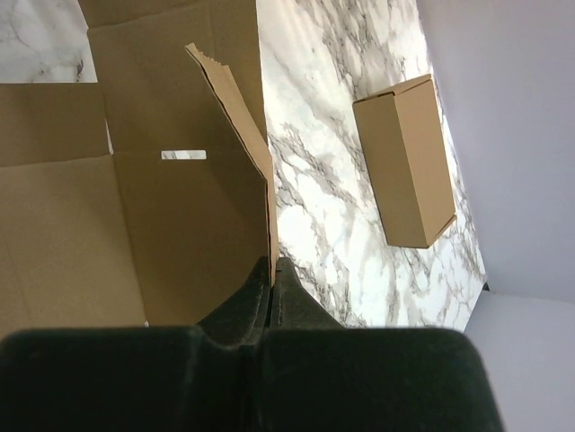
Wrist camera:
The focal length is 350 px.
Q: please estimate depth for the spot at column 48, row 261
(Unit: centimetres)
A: Roughly 18.5 cm.
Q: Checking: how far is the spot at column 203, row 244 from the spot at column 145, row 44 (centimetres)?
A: Roughly 9.8 cm.
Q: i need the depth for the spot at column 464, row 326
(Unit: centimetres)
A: Roughly 61.7 cm.
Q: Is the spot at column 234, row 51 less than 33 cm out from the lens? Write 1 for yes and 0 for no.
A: 1
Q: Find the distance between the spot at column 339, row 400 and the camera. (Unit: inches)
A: Roughly 1.2 in.
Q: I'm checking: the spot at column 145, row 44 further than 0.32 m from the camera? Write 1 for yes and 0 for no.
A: 0
